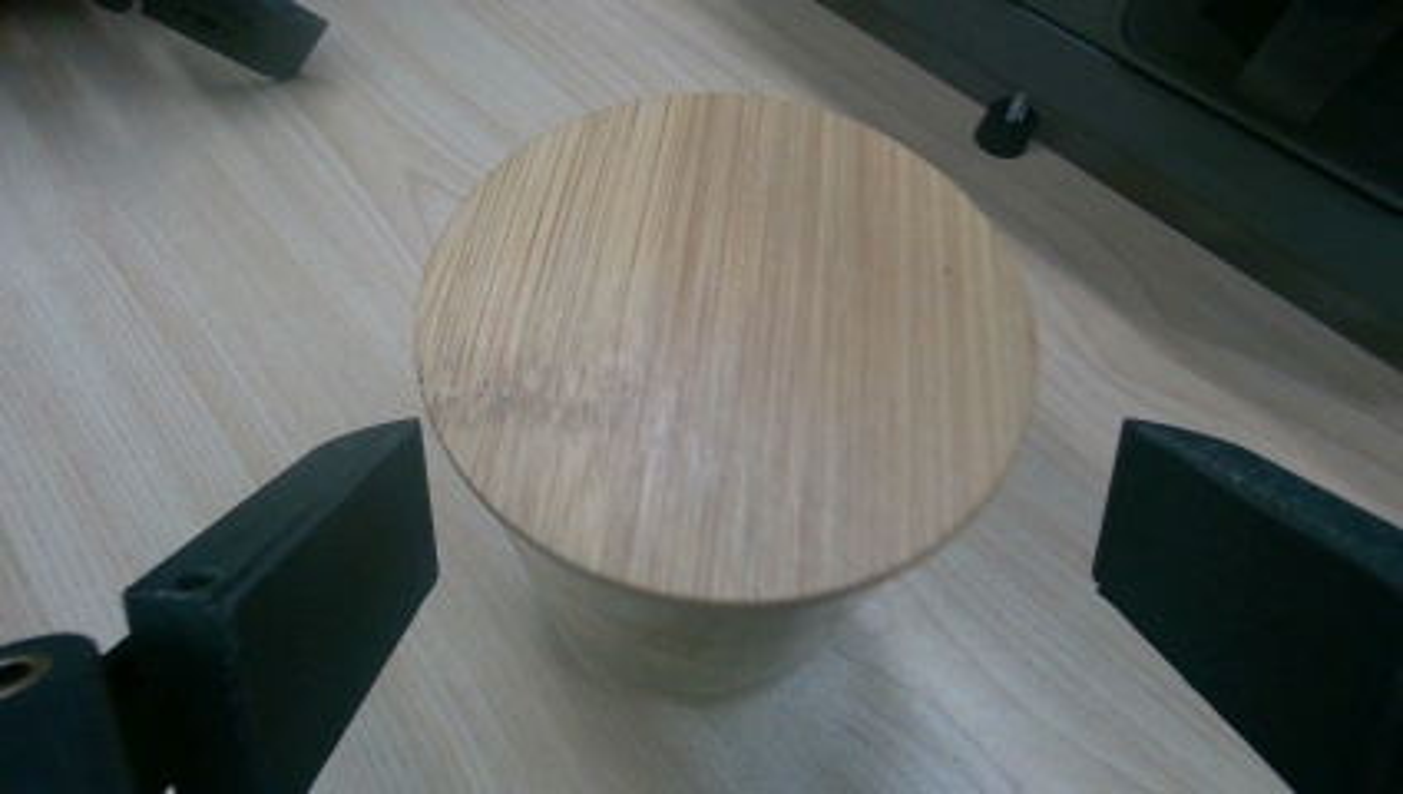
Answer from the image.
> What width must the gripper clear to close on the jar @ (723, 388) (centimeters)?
6.5 cm.
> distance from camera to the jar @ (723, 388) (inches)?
2.9 in.
